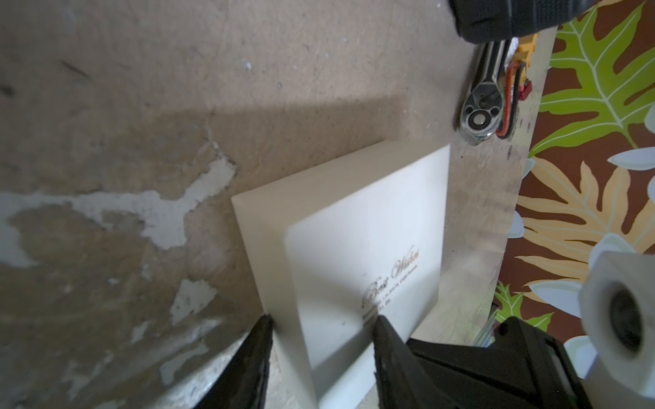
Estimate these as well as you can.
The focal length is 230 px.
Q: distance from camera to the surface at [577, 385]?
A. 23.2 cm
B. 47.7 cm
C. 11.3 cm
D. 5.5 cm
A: C. 11.3 cm
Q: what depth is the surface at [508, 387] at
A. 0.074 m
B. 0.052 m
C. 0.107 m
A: C. 0.107 m
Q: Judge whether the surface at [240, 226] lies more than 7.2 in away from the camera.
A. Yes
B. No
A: B. No
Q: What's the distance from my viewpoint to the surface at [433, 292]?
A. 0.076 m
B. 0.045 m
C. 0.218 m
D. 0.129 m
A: D. 0.129 m
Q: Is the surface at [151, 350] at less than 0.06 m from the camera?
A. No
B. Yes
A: A. No
